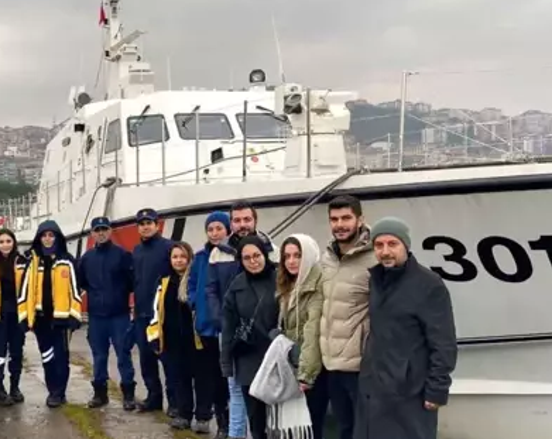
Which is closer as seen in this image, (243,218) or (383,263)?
(383,263)

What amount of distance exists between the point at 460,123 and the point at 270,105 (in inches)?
172

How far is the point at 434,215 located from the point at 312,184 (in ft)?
3.24

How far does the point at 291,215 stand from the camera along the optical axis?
6.52 metres

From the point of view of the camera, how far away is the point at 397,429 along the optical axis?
3.07 meters

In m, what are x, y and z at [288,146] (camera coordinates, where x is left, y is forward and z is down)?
(-0.10, 7.15, -0.62)

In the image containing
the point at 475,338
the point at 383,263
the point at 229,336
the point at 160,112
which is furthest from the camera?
the point at 160,112

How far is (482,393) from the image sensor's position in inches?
248

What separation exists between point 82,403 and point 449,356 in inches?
149

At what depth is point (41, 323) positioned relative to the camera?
5.71m

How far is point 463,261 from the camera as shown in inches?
234

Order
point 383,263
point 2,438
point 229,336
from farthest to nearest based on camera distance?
point 2,438, point 229,336, point 383,263

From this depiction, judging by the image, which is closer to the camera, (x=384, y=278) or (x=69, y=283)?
(x=384, y=278)

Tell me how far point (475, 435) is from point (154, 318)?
2.73 metres

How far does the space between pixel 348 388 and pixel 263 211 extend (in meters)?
3.47

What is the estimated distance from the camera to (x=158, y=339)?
5281mm

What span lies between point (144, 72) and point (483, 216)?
7461 mm

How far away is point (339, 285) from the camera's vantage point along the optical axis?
10.9 ft

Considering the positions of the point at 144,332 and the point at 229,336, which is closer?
the point at 229,336

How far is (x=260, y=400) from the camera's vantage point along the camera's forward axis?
12.9 feet

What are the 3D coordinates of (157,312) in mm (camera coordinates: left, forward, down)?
(759, 5300, 597)

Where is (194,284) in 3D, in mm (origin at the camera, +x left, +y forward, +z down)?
(483, 4903, 383)

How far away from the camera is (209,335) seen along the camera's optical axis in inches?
187
